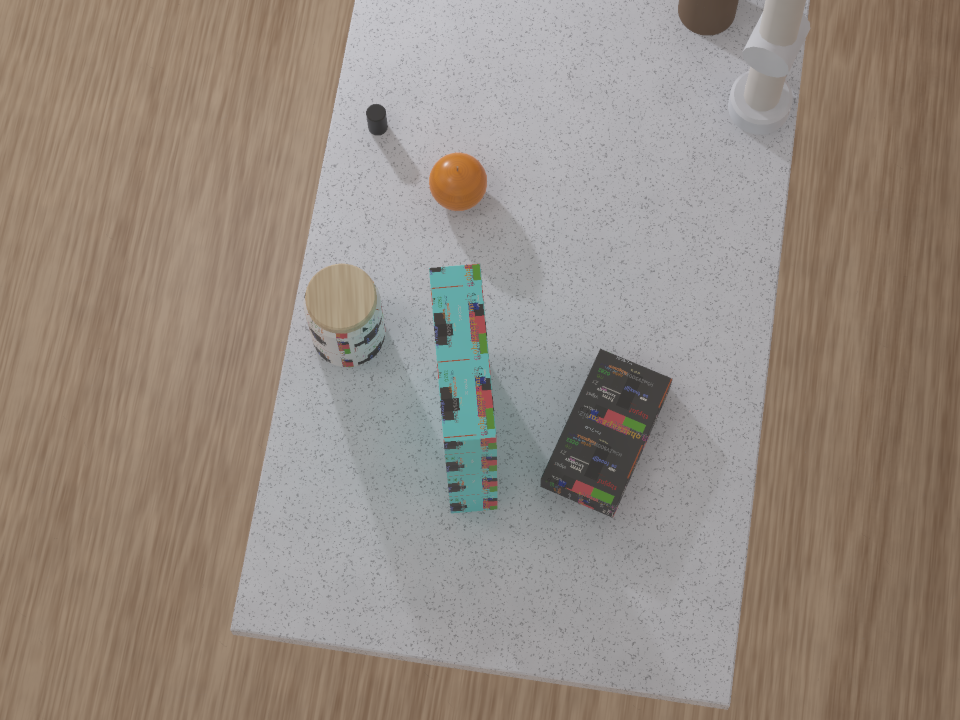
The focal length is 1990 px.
Okay, the box at (x=465, y=387) versus the cylinder at (x=376, y=119): which one's closer to the camera? Answer: the box
Okay, the spot at pixel (x=3, y=91) versus the jar at (x=344, y=315): which one's closer to the camera? Answer: the jar at (x=344, y=315)
For this image, determine the depth of the spot at pixel (x=618, y=463). (Unit: feet) Answer: approx. 7.3 feet
How far does the camera sit from the spot at pixel (x=620, y=627)? (Unit: feet) Answer: approx. 7.2 feet
